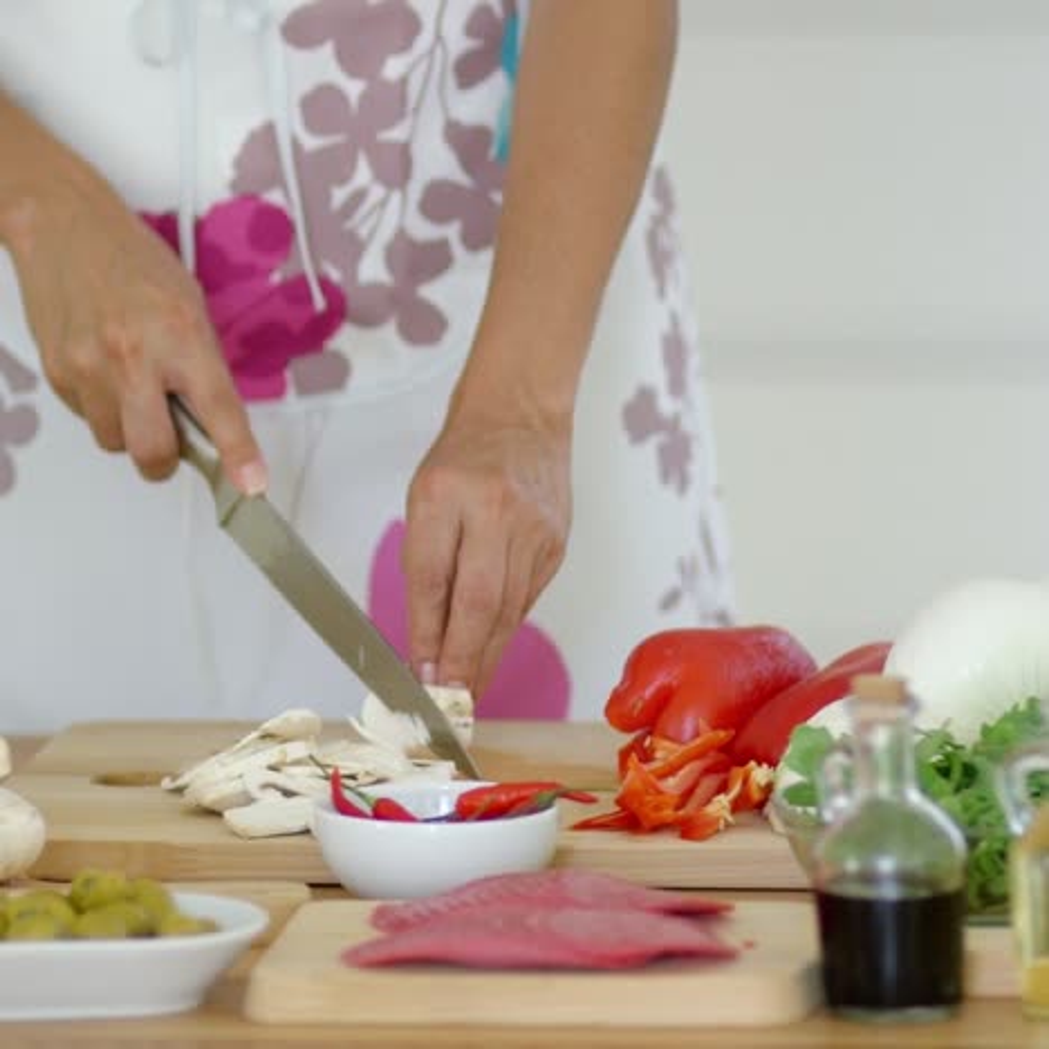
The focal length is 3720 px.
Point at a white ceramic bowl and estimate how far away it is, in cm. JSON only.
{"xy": [429, 843], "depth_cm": 185.0}
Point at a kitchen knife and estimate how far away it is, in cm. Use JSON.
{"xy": [317, 595], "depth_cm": 215.9}
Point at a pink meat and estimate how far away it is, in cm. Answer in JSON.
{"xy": [545, 940], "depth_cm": 166.9}
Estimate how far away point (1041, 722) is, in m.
1.91
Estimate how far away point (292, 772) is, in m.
2.04
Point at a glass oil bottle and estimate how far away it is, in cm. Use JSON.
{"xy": [888, 873], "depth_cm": 161.5}
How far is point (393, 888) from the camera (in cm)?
186.1
